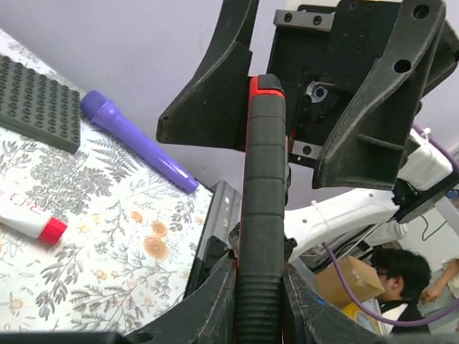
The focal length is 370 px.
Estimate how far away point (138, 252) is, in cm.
50.3
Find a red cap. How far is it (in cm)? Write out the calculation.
Position in the image: (54, 229)
Opposite edges: (46, 242), (59, 221)
Apparent size = √((59 - 46)² + (242 - 221)²) = 25 px
Actual size ≈ 2.7 cm
Distance = focal length · actual size / apparent size = 370 · 2.7 / 25 = 40.0 cm
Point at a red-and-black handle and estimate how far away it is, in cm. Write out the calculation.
Position in the image: (261, 261)
Opposite edges: (239, 239), (283, 241)
Apparent size = √((283 - 239)² + (241 - 239)²) = 44 px
Actual size ≈ 1.6 cm
Distance = focal length · actual size / apparent size = 370 · 1.6 / 44 = 13.5 cm
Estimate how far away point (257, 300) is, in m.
0.12
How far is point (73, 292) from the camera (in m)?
0.40
